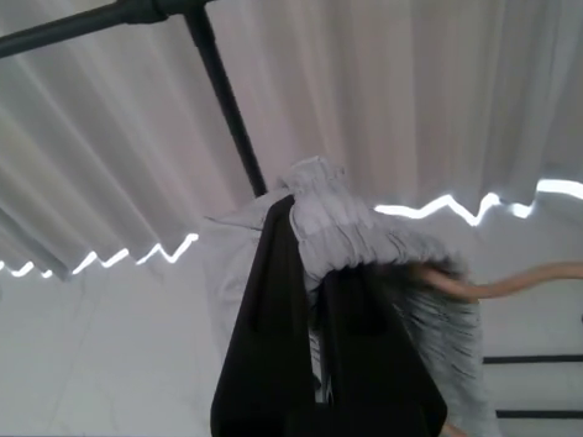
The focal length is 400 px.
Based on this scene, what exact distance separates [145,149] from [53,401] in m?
0.949

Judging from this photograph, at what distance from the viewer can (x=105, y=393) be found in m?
1.340

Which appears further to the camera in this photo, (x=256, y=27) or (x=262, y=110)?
(x=262, y=110)

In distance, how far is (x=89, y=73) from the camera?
3.751 ft

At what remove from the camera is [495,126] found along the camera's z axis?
1241mm

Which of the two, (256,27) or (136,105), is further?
(136,105)

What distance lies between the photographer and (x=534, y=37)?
1057mm

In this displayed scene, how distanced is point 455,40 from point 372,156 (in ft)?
1.403

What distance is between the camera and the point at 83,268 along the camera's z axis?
1.735 meters

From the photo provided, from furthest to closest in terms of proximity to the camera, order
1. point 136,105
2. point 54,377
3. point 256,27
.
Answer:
point 54,377 → point 136,105 → point 256,27

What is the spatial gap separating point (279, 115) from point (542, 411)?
107.5cm

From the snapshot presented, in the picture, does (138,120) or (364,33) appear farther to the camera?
(138,120)

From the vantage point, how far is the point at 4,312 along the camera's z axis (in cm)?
166.8

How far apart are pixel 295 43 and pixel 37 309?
1500 millimetres

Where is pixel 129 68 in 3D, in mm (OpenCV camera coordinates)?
(-466, -431, 1125)

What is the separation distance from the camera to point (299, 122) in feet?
4.160

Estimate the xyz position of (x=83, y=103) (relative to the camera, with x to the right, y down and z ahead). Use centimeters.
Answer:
(-64.4, -35.8, 120.3)

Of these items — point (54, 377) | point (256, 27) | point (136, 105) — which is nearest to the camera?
point (256, 27)

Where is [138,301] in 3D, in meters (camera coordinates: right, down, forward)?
(-0.605, 0.331, 1.553)

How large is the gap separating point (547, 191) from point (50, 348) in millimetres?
1946

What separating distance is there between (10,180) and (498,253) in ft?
5.694

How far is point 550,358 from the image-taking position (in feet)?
3.665

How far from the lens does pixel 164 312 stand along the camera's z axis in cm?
149.8
